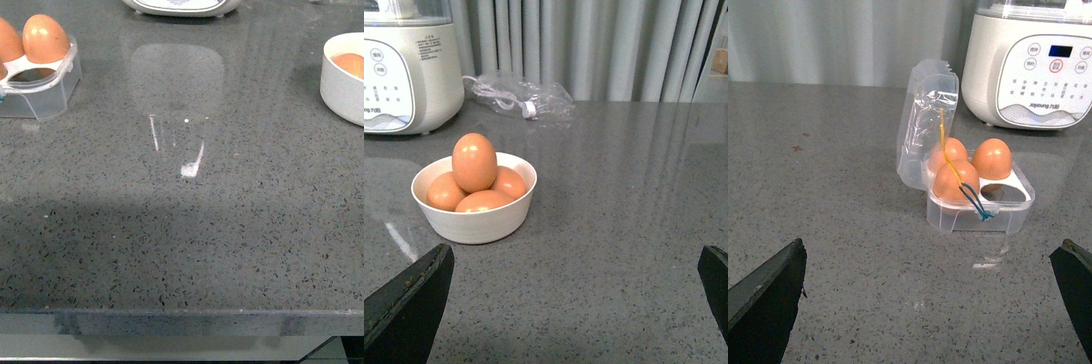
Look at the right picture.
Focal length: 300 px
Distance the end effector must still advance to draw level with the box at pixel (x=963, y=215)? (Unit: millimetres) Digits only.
143
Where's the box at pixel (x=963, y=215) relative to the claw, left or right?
right
